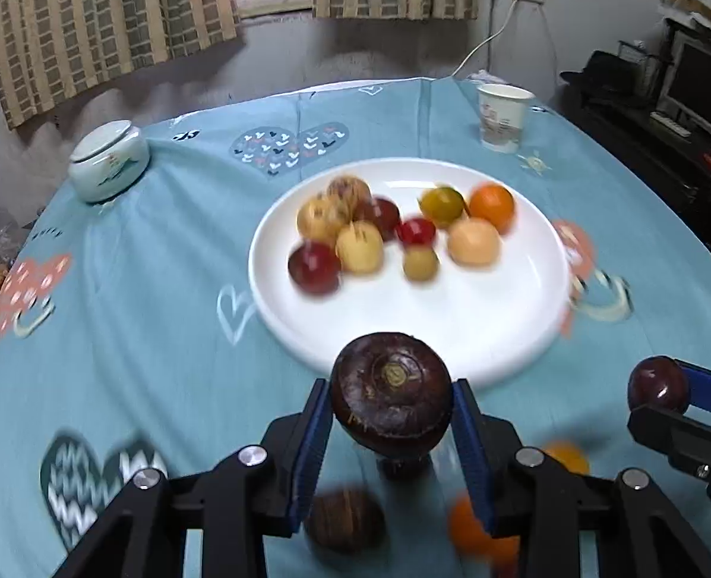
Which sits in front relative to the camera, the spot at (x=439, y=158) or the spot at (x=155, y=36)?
spot at (x=439, y=158)

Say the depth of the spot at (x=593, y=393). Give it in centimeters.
21.2

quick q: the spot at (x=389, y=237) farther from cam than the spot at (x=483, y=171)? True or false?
False

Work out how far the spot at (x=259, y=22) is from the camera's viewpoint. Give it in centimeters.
82.4

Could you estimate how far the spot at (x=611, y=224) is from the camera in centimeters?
32.1

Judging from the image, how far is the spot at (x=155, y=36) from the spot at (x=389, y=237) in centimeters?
87.4

